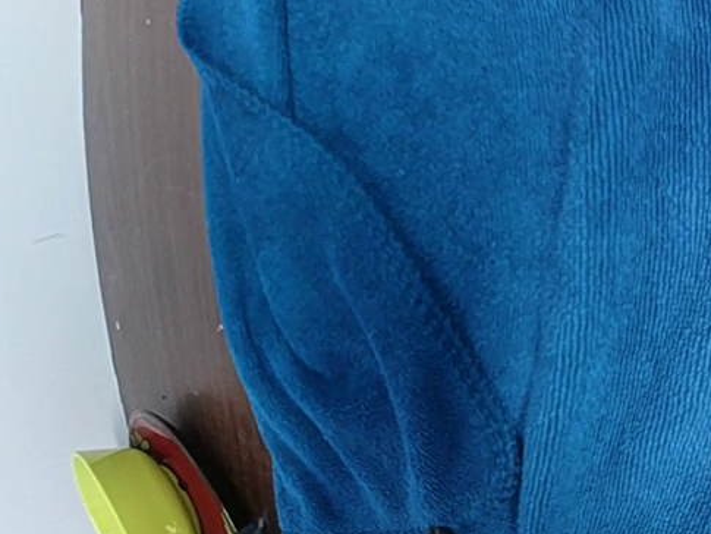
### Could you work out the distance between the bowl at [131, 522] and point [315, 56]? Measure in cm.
23.5 cm.

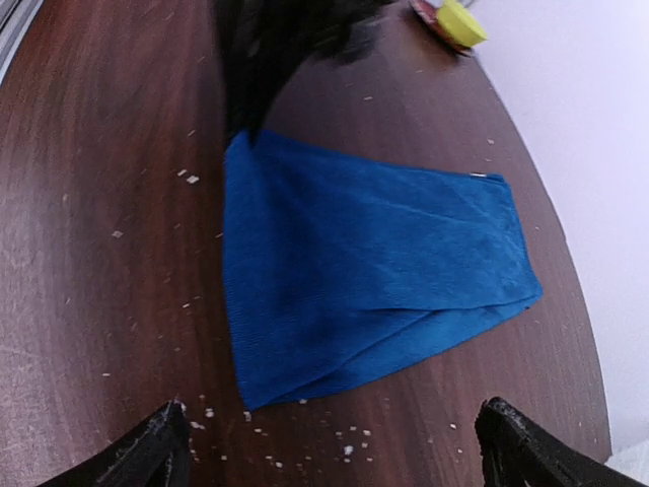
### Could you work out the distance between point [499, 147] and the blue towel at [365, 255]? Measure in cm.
35.7 cm.

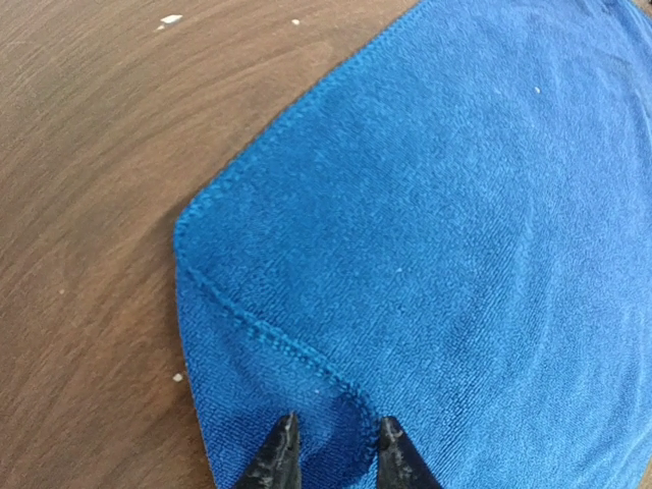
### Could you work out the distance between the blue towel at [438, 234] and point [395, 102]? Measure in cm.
5.4 cm.

